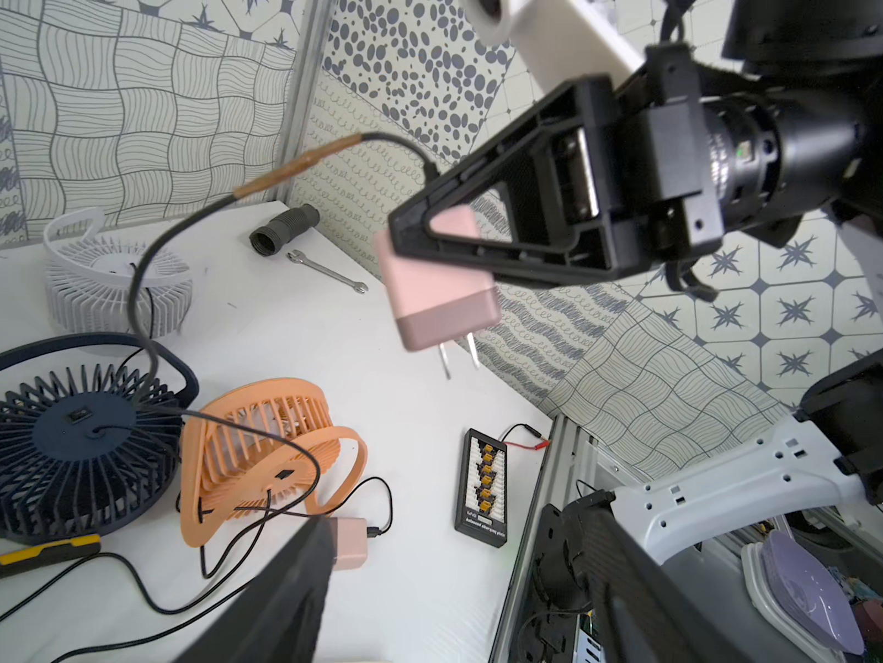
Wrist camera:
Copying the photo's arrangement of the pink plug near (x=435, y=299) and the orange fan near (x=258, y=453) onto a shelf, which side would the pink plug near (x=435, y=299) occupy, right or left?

right

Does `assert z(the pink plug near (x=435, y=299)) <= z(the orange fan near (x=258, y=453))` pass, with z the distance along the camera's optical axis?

yes

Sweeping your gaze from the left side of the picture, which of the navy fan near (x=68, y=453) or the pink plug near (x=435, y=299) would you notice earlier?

the navy fan

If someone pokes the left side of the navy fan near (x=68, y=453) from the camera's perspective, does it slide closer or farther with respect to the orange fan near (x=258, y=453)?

closer

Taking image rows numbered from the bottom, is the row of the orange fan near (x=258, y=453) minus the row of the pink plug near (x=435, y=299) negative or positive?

negative

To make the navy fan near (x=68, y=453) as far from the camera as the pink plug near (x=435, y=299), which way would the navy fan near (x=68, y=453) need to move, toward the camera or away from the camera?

toward the camera

